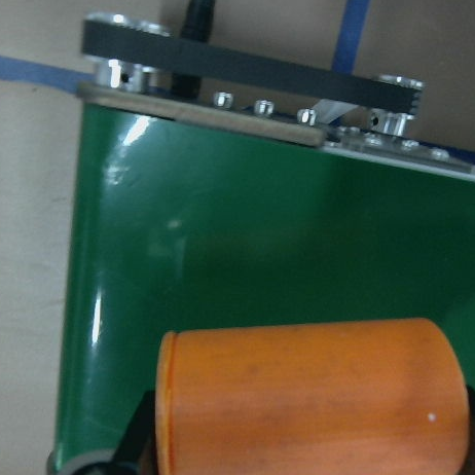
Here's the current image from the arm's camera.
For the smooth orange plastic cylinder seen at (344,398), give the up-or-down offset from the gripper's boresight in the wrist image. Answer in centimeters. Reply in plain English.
Looks like 1.8 centimetres up.
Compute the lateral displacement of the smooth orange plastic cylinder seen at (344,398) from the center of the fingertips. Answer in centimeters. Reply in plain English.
It comes to 0.8 centimetres right.
